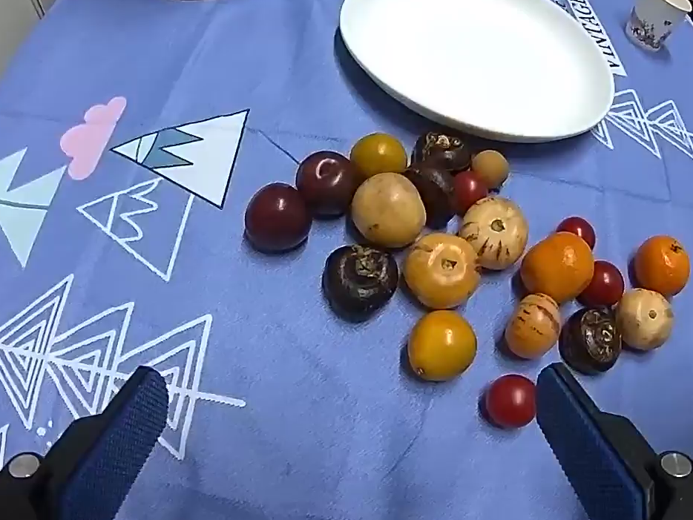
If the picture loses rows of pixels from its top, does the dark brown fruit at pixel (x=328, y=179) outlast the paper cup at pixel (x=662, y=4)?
yes
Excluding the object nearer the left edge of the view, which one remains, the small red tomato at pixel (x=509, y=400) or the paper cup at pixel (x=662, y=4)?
the paper cup
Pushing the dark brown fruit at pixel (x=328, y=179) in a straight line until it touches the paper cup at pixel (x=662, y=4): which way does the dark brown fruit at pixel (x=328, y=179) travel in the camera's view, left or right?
right
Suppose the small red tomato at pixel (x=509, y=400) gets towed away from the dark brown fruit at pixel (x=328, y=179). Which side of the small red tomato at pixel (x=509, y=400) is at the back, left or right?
left
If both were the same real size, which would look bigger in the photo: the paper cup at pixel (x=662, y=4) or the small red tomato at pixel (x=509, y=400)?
the small red tomato
